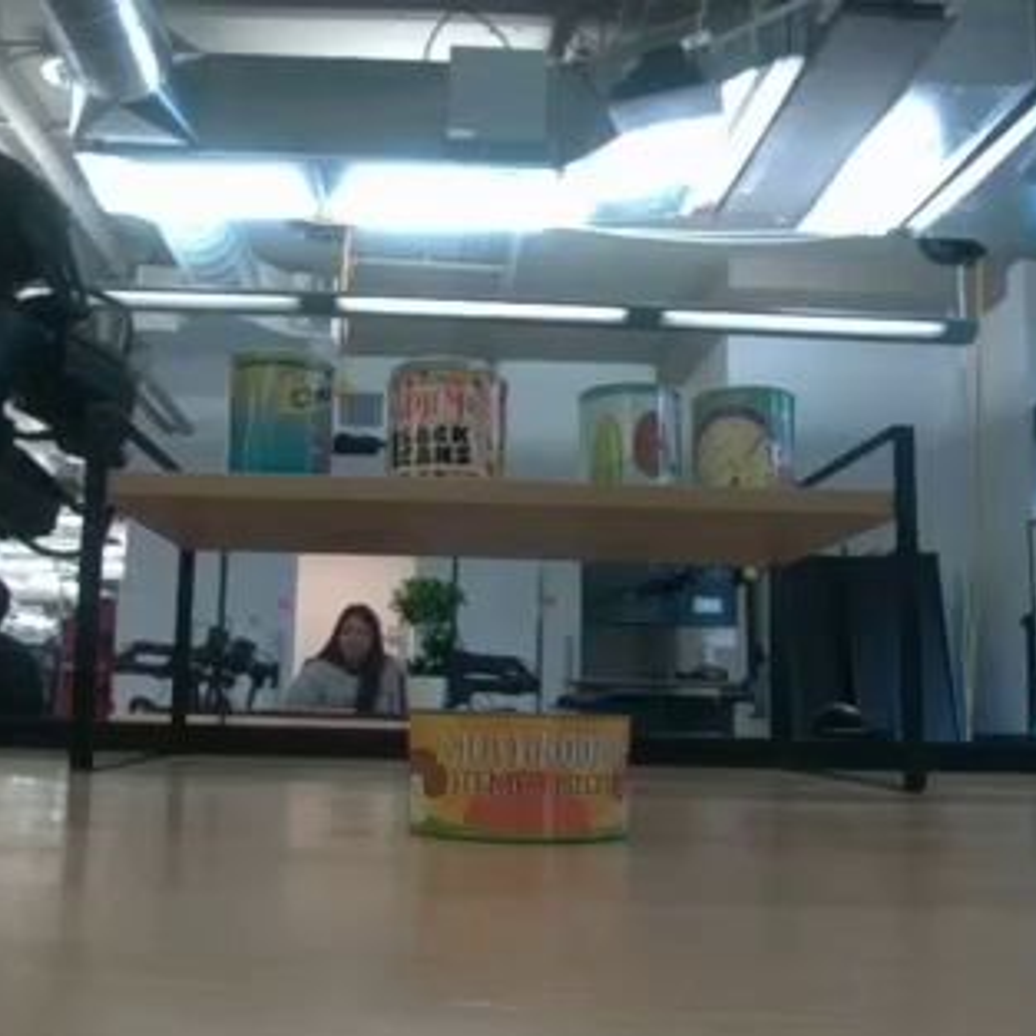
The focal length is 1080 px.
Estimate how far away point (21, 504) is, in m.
0.571
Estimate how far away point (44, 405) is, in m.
0.668
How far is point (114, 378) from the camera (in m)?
0.699
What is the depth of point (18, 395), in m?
0.669
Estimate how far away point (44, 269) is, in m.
0.642
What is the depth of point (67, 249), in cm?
65.6
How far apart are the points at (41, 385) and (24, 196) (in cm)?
11.0
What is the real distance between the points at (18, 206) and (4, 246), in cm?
2.6
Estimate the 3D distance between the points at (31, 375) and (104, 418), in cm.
5.0
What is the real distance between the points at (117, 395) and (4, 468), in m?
0.151
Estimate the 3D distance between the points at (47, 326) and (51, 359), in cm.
2.6
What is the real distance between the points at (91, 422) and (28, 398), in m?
0.039
